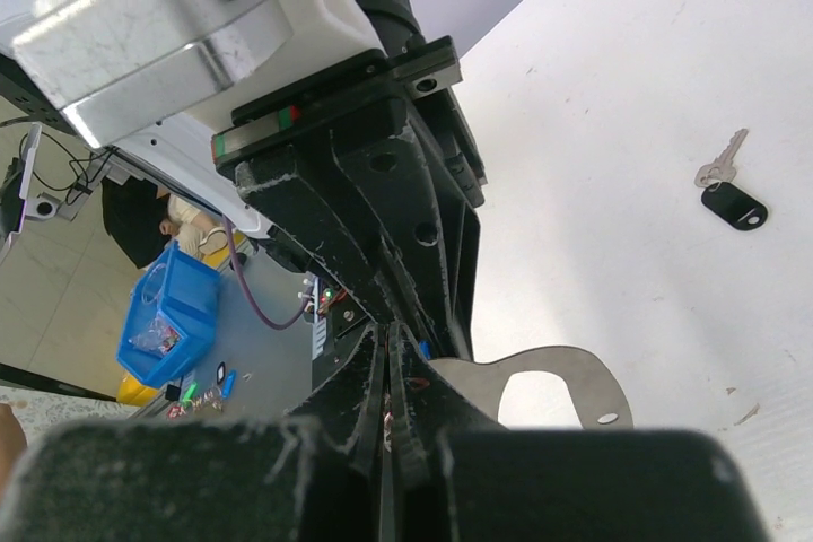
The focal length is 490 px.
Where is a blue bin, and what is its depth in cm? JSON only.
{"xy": [171, 311], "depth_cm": 84.6}
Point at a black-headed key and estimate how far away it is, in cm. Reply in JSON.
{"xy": [733, 206], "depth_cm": 33.6}
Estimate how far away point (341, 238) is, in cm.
16.0
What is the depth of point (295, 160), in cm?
13.7
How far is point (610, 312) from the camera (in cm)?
36.8
